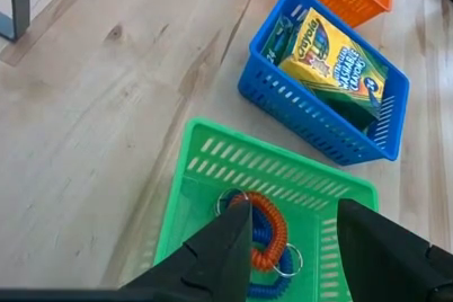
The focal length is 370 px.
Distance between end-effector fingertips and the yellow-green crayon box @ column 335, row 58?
24.3 centimeters.

